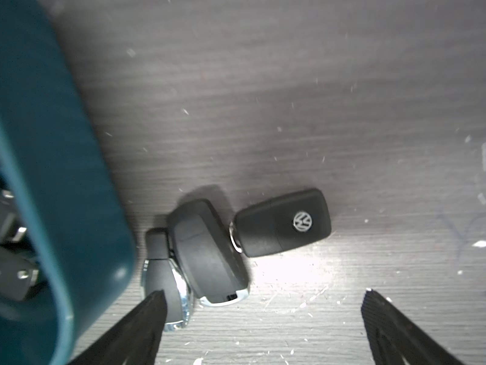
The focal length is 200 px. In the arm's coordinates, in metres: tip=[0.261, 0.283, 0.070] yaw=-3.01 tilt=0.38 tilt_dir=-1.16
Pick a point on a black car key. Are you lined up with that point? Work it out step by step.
Black car key: at (284, 223)
Where the gripper would land: (280, 257)
Error right in the picture ≈ 0.002 m
Error up in the picture ≈ 0.022 m
Picture right, in the arm's axes = (cos(yaw), sin(yaw)) = (cos(-3.01), sin(-3.01)) = (-0.991, -0.131)
Picture up, in the arm's axes = (-sin(yaw), cos(yaw)) = (0.131, -0.991)
Move = error right × picture right + error up × picture up = 0.002 × (-0.991, -0.131) + 0.022 × (0.131, -0.991) = (0.001, -0.022) m
Goal = tip + move = (0.261, 0.283) + (0.001, -0.022) = (0.262, 0.261) m
Length of the move = √(0.001² + (-0.022)²) = 0.022 m
Lined up (within 0.02 m)? 0.022 ≥ 0.02, so no
